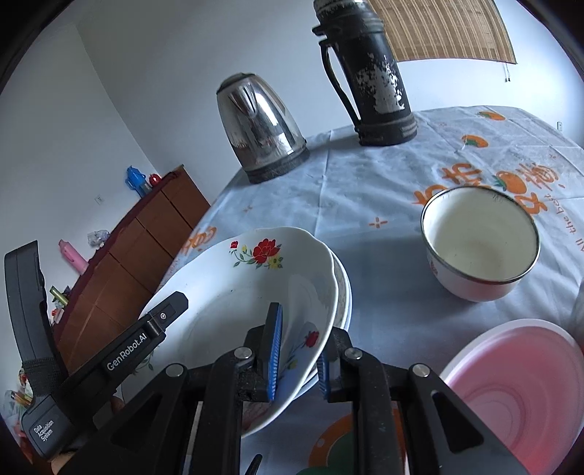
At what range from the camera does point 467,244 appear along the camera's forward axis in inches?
6.48

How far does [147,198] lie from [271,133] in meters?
1.924

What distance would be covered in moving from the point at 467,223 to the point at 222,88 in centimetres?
47.8

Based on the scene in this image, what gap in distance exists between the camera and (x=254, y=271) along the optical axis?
0.195m

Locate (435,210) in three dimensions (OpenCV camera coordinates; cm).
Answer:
(12.2, -3.5, 16.3)

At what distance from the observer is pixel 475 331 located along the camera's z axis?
118 mm

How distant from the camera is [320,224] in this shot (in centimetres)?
28.3

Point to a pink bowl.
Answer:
(518, 383)

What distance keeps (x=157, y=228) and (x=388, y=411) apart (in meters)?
2.128

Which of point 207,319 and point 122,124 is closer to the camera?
point 207,319

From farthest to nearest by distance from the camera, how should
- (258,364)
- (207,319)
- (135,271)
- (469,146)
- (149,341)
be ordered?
(135,271)
(469,146)
(207,319)
(149,341)
(258,364)

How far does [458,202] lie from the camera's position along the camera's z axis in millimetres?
160

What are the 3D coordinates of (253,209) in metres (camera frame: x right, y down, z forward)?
(-0.074, -0.075, 0.393)

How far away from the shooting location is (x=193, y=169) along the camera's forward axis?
6.824ft

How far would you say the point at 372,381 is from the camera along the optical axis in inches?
2.40

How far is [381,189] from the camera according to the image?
0.924 feet

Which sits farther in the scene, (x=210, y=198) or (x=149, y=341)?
(x=210, y=198)

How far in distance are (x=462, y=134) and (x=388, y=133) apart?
16.3cm
